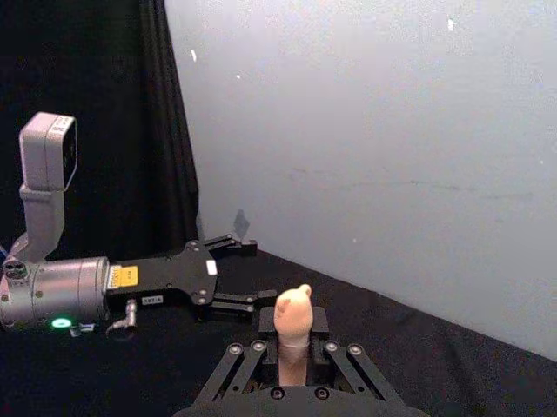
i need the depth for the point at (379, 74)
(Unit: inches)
18.1 in.
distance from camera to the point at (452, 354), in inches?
14.9 in.
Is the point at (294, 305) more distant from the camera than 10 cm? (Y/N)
Y.
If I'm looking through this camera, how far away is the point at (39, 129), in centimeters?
21.1 cm.
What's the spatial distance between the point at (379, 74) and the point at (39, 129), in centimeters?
40.1 cm.
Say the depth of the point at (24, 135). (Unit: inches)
8.1 in.
